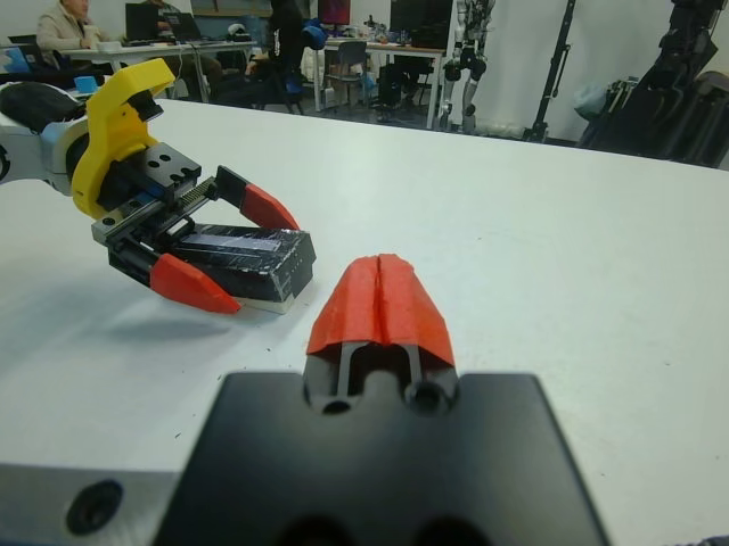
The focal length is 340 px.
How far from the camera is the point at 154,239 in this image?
223mm

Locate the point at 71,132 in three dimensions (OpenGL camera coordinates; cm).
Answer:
(-18.7, 10.0, -20.4)

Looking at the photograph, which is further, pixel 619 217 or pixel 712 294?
pixel 619 217

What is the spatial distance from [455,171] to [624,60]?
3.302m

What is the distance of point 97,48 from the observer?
7.222ft

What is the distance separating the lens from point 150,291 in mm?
254

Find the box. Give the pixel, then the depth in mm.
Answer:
[271,298], 229 mm

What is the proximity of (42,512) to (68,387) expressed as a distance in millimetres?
70

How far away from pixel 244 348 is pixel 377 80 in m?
4.064

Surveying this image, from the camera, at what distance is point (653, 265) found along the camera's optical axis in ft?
1.007

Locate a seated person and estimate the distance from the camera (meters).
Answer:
(68,27), 2.153 meters

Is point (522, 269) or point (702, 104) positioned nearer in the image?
point (522, 269)

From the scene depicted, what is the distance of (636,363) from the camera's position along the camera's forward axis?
0.215 metres

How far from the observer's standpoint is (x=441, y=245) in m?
0.323

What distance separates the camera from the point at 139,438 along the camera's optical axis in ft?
0.546

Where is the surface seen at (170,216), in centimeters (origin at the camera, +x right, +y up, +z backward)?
(-13.7, 5.2, -22.7)

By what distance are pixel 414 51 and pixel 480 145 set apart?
10.508 feet

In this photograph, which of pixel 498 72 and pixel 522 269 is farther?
pixel 498 72

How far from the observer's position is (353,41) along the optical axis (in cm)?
323.2
